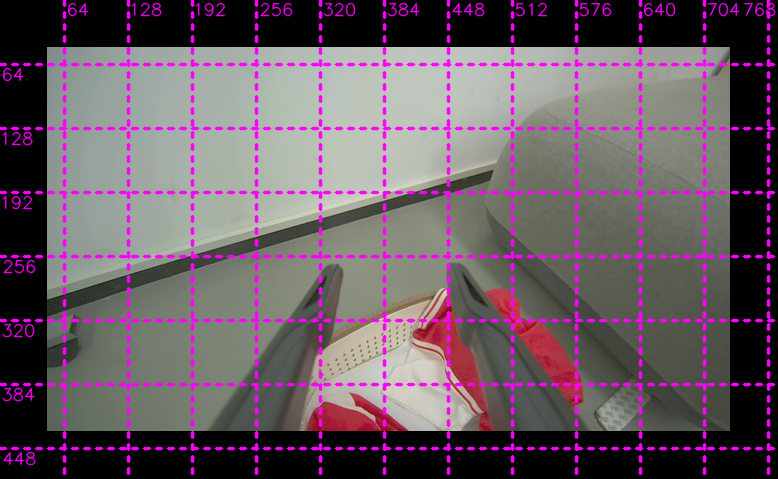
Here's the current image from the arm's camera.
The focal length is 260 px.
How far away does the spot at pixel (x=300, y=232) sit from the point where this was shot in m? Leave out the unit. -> 0.669
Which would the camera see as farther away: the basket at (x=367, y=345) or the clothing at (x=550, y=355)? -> basket
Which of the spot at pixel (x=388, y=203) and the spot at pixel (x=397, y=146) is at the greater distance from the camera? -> spot at pixel (x=388, y=203)
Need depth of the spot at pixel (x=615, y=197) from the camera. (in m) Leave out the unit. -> 0.349
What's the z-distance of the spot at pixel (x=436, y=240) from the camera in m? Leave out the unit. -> 0.680
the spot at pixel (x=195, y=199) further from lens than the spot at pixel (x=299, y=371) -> Yes
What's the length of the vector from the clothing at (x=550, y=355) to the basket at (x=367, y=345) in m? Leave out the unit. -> 0.244
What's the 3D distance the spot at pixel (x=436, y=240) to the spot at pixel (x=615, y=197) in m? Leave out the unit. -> 0.385
